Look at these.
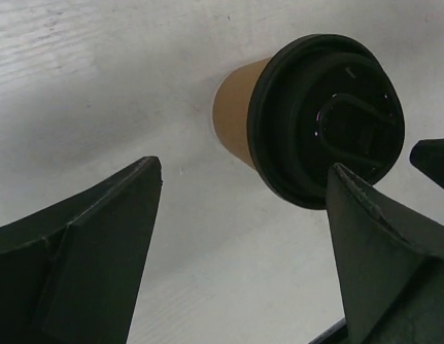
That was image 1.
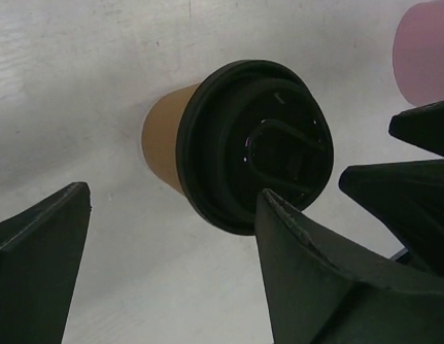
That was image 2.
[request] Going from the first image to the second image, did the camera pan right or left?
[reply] Right
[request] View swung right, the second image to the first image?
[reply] No
